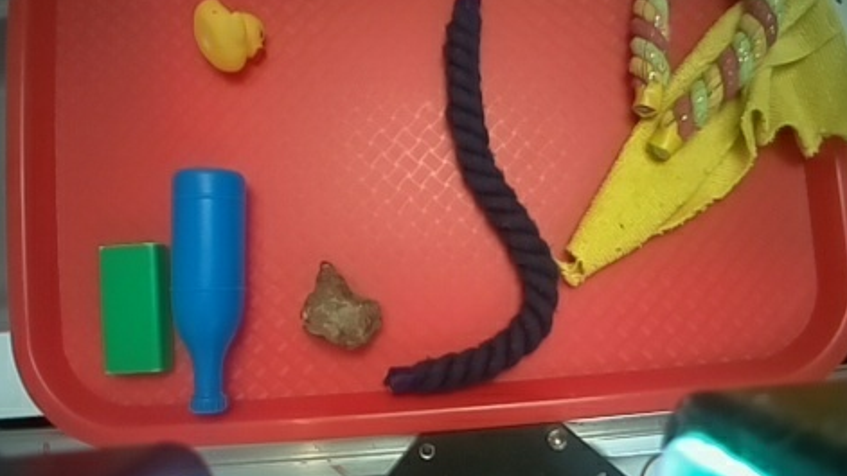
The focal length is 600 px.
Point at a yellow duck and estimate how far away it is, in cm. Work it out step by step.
Pixel: (231, 33)
Edge pixels: (192, 24), (259, 52)
Size in the image = √((259 − 192)² + (52 − 24)²) = 73 px
Physical size ≈ 3.2 cm
Depth = focal length × physical size ÷ size in the image = 600 × 3.2 ÷ 73 = 26.3 cm
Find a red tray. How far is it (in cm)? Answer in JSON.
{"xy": [698, 320], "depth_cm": 27.8}
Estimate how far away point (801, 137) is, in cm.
26.6
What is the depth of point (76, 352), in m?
0.279
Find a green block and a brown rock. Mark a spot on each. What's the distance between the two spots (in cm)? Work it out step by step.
Green block: at (133, 306), depth ≈ 26.9 cm
Brown rock: at (338, 309), depth ≈ 25.3 cm
Difference in the image plane ≈ 9.9 cm
Depth difference = 26.9 − 25.3 = 1.6 cm
Distance = √(difference in the image plane² + depth difference²) = √(9.9² + 1.6²) = 10.0 cm
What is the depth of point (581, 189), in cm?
28.1
